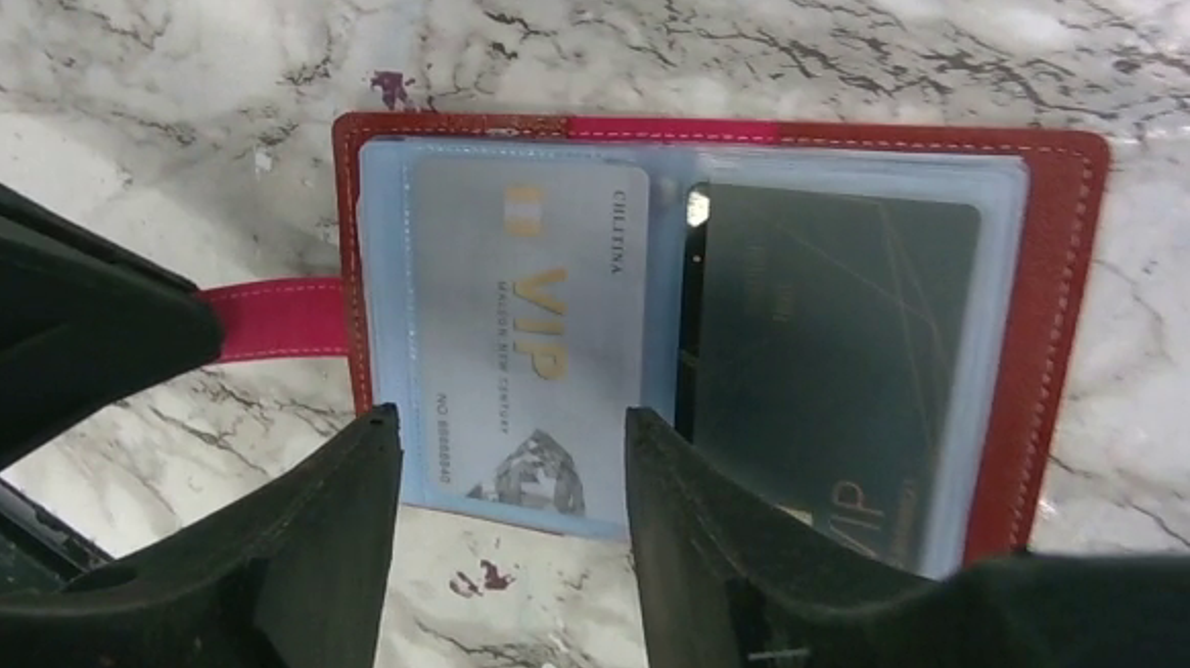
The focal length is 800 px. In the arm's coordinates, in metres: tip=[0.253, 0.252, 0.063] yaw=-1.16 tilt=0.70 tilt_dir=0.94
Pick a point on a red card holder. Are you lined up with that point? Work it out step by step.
Red card holder: at (1064, 160)
Where the gripper would land if it went straight down: (582, 362)
Gap right in the picture ≈ 0.090 m
Gap up in the picture ≈ 0.046 m
Picture right, in the arm's axes = (cos(yaw), sin(yaw)) = (cos(-1.16), sin(-1.16)) = (0.399, -0.917)
Picture up, in the arm's axes = (-sin(yaw), cos(yaw)) = (0.917, 0.399)
Move = gap right × picture right + gap up × picture up = 0.090 × (0.399, -0.917) + 0.046 × (0.917, 0.399) = (0.078, -0.064) m
New position = tip + move = (0.253, 0.252) + (0.078, -0.064) = (0.331, 0.188) m
Length of the move = √(0.078² + (-0.064)²) = 0.101 m
Lined up (within 0.02 m)? 0.101 ≥ 0.02, so no
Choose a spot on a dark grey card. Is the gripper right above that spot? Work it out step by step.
Dark grey card: at (833, 295)
Where the gripper would land if it went straight down: (582, 362)
Gap right in the picture ≈ 0.053 m
Gap up in the picture ≈ 0.021 m
Picture right, in the arm's axes = (cos(yaw), sin(yaw)) = (cos(-1.16), sin(-1.16)) = (0.399, -0.917)
Picture up, in the arm's axes = (-sin(yaw), cos(yaw)) = (0.917, 0.399)
Move = gap right × picture right + gap up × picture up = 0.053 × (0.399, -0.917) + 0.021 × (0.917, 0.399) = (0.040, -0.040) m
New position = tip + move = (0.253, 0.252) + (0.040, -0.040) = (0.293, 0.212) m
Length of the move = √(0.040² + (-0.040)²) = 0.057 m
Lined up (within 0.02 m)? 0.057 ≥ 0.02, so no
